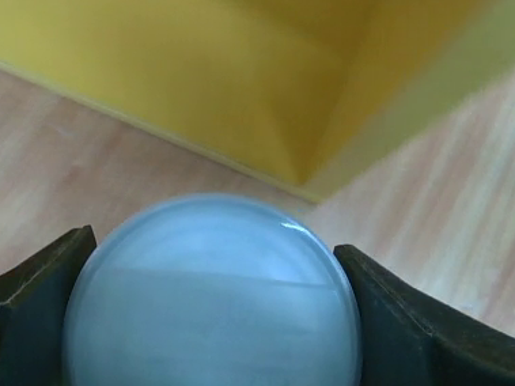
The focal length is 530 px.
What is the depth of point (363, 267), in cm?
12.2
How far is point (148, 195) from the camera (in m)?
0.241
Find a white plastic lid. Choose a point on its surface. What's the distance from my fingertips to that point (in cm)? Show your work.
Where the fingertips would meet: pixel (216, 250), depth ≈ 14.9 cm
White plastic lid: pixel (212, 356), depth ≈ 10.9 cm
Ahead = object depth - fingertip depth = 10.9 - 14.9 = -4.0 cm
Right of the fingertips ≈ -0.1 cm
Down from the fingertips ≈ 1.7 cm
Distance = sqrt(ahead^2 + right^2 + down^2) = sqrt((-4.0)^2 + (-0.1)^2 + 1.7^2) = 4.3 cm
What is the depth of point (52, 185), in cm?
24.1
